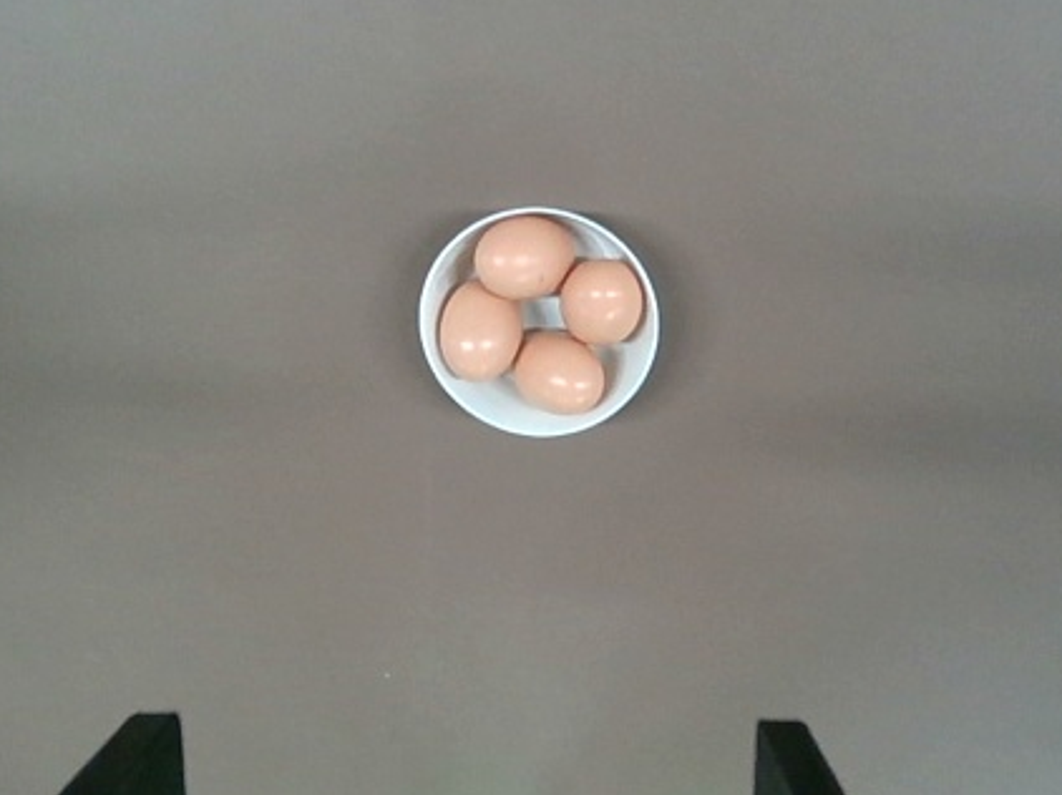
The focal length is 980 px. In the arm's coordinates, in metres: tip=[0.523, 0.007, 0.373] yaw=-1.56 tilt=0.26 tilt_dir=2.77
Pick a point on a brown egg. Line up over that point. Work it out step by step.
Brown egg: at (522, 255)
Where the gripper would land: (580, 264)
Offset right in the image ~ -0.028 m
Offset up in the image ~ 0.008 m
Image right, in the arm's axes = (cos(yaw), sin(yaw)) = (cos(-1.56), sin(-1.56)) = (0.011, -1.000)
Image up, in the arm's axes = (-sin(yaw), cos(yaw)) = (1.000, 0.011)
Move = offset right * image right + offset up * image up = -0.028 * (0.011, -1.000) + 0.008 * (1.000, 0.011) = (0.008, 0.028) m
Target = tip + move = (0.523, 0.007) + (0.008, 0.028) = (0.531, 0.035) m
Distance to move = sqrt(0.008**2 + 0.028**2) = 0.029 m
Lined up to begin with (within 0.02 m)? 0.029 >= 0.02, so no
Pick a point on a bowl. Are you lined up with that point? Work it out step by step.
Bowl: at (494, 401)
Where the gripper would land: (580, 264)
Offset right in the image ~ -0.045 m
Offset up in the image ~ -0.073 m
Image right, in the arm's axes = (cos(yaw), sin(yaw)) = (cos(-1.56), sin(-1.56)) = (0.011, -1.000)
Image up, in the arm's axes = (-sin(yaw), cos(yaw)) = (1.000, 0.011)
Move = offset right * image right + offset up * image up = -0.045 * (0.011, -1.000) + (-0.073) * (1.000, 0.011) = (-0.073, 0.044) m
Target = tip + move = (0.523, 0.007) + (-0.073, 0.044) = (0.450, 0.051) m
Distance to move = sqrt((-0.073)**2 + 0.044**2) = 0.085 m
Lined up (within 0.02 m)? 0.085 >= 0.02, so no
